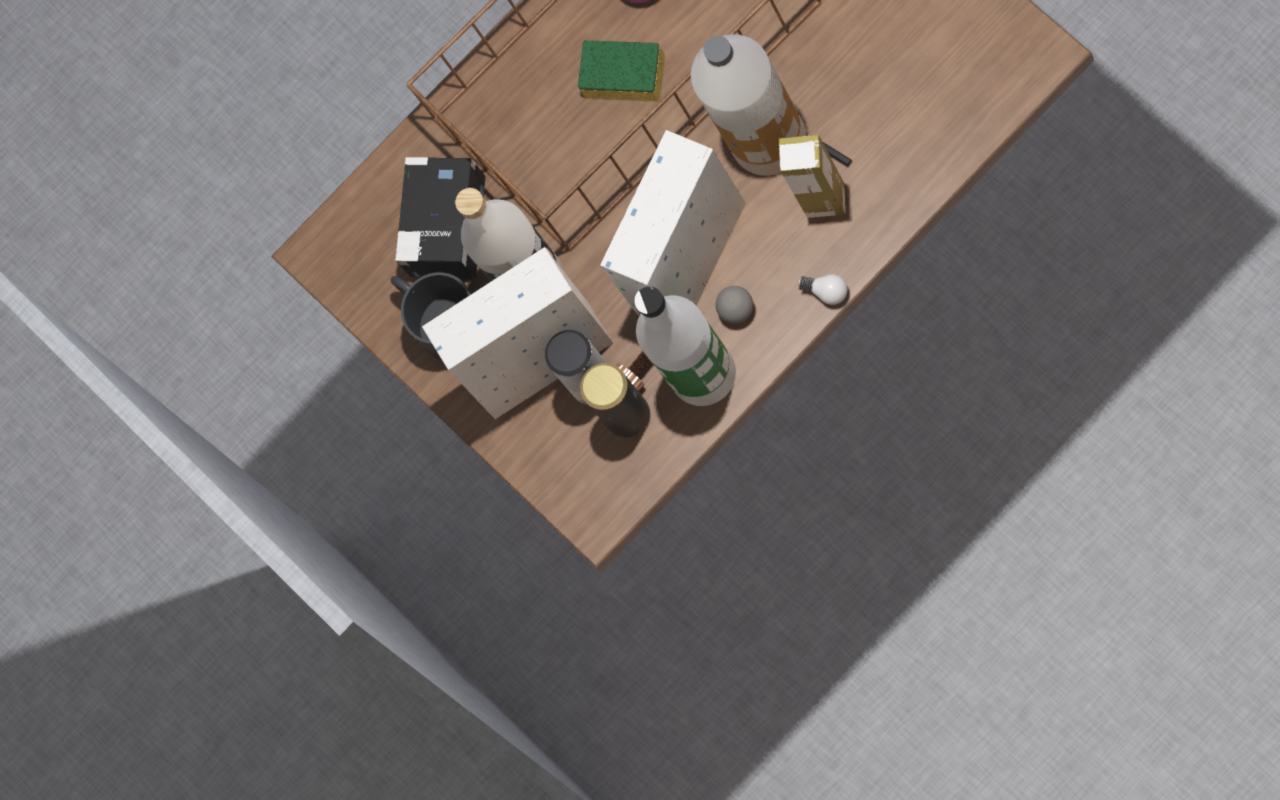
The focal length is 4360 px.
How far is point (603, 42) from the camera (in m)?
5.009
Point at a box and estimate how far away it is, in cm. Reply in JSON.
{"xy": [512, 332], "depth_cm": 476.2}
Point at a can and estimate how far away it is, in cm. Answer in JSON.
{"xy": [571, 359], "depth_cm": 481.6}
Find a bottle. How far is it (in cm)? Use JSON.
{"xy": [683, 347], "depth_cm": 472.2}
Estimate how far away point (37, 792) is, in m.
5.848
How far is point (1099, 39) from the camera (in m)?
5.811
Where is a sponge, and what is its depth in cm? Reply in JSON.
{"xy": [621, 70], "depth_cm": 499.5}
